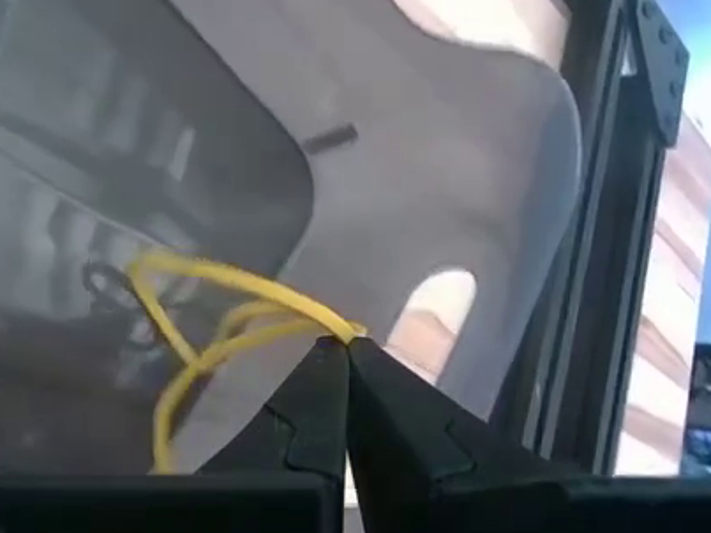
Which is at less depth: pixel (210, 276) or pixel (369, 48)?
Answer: Pixel (210, 276).
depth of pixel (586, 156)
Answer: 27.3 centimeters.
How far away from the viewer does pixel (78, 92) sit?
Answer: 13.5 centimeters.
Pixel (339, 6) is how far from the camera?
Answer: 19.3 centimeters.
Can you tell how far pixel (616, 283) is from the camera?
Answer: 28.4 centimeters.
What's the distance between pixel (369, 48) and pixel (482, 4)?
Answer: 7.6 centimeters.
